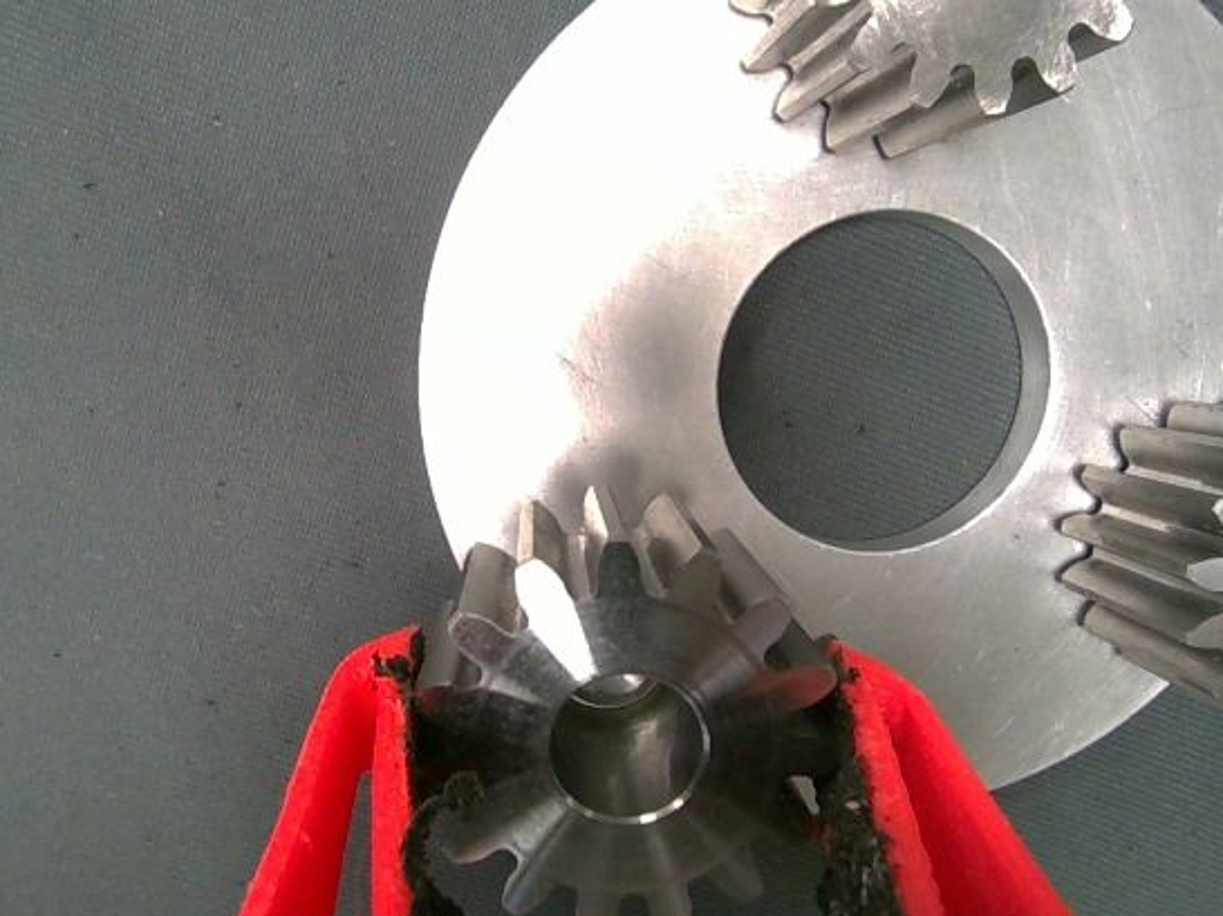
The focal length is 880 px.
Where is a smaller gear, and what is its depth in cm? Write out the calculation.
Location: (630, 744)
Edges: (505, 899), (730, 538)
Size in pixels = sqrt((730 - 505)^2 + (899 - 538)^2) = 425 px
True size ≈ 4.4 cm
Depth = focal length * true size / size in pixels = 880 * 4.4 / 425 = 9.1 cm
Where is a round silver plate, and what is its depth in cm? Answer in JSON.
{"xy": [581, 294], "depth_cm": 13.2}
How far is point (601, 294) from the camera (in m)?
0.13
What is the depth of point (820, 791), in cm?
8.6
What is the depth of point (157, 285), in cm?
13.3
